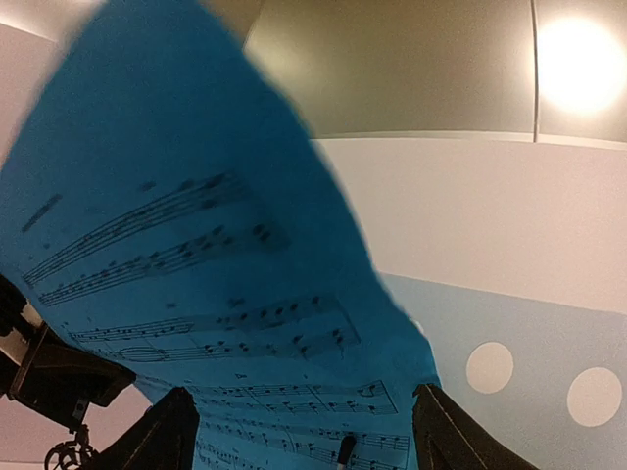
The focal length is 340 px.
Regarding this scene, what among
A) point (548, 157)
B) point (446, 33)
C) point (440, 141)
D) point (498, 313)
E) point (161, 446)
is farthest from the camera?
point (446, 33)

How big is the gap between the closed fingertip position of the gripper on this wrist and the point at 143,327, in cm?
6.8

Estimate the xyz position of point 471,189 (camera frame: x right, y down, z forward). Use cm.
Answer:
(23.5, -6.6, 43.8)

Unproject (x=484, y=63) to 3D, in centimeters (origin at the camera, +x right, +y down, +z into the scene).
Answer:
(32.2, -31.2, 49.7)

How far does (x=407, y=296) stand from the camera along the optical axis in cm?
15.3

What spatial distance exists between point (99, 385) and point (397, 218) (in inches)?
17.82

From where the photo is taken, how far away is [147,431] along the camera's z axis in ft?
0.22

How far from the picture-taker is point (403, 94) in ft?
2.00

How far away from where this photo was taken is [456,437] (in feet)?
0.21

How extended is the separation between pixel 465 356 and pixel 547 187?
1.186ft

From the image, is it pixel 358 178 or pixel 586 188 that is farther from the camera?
pixel 358 178

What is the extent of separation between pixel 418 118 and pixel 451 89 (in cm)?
8.5

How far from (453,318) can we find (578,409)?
6.7 cm

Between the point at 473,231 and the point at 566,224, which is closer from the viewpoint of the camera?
the point at 566,224

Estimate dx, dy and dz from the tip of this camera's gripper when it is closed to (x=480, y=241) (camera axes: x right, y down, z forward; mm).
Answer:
(235, -44, 320)

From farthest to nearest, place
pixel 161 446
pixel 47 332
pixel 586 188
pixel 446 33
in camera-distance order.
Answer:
pixel 446 33, pixel 586 188, pixel 47 332, pixel 161 446

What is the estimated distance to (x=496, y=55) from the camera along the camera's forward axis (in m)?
0.48

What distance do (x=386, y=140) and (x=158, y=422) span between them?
0.56 m

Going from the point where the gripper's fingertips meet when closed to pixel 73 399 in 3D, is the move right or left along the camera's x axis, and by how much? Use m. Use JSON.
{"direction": "left", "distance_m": 0.173}

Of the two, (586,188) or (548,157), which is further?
(548,157)

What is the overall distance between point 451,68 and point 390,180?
264 mm

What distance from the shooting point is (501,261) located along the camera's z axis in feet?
1.27

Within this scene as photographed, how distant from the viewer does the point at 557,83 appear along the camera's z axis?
397 mm

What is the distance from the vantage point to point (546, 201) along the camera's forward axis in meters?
0.36

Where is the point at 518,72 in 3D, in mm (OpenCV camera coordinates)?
(361, -277, 449)

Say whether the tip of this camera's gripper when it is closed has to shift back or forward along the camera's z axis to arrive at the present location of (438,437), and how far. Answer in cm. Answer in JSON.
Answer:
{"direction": "back", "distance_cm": 1.9}

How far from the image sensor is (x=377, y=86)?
660 mm
